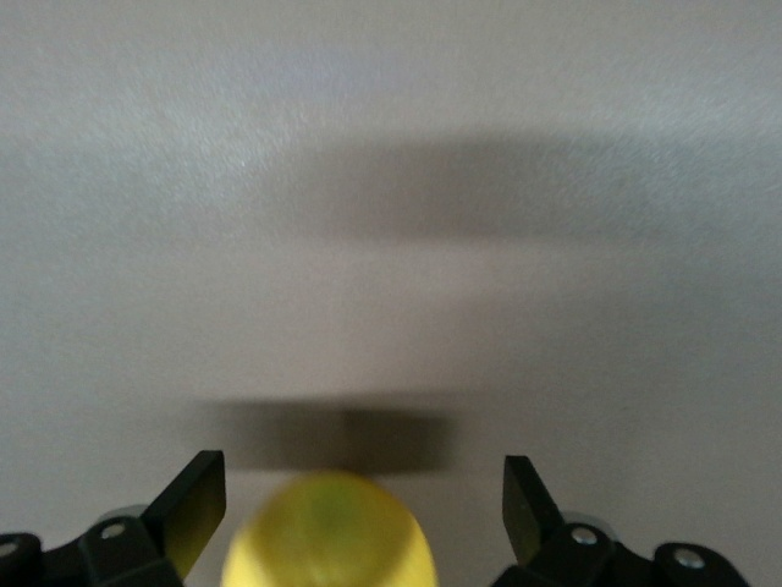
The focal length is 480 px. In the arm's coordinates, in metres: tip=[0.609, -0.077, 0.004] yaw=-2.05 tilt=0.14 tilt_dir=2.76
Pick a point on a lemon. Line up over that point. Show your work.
Lemon: pixel (328, 539)
Going straight down, the gripper lands at: (365, 477)
Error right in the picture: about -0.009 m
Error up in the picture: about 0.004 m
Picture right, in the arm's axes = (cos(yaw), sin(yaw)) = (cos(-2.05), sin(-2.05)) = (-0.461, -0.887)
Picture up, in the arm's axes = (-sin(yaw), cos(yaw)) = (0.887, -0.461)
Move = error right * picture right + error up * picture up = -0.009 * (-0.461, -0.887) + 0.004 * (0.887, -0.461) = (0.008, 0.006) m
New position = tip + move = (0.609, -0.077) + (0.008, 0.006) = (0.617, -0.071) m
Length of the move = sqrt(0.008^2 + 0.006^2) = 0.010 m
Lined up before moving (within 0.02 m)? 0.010 < 0.02, so yes
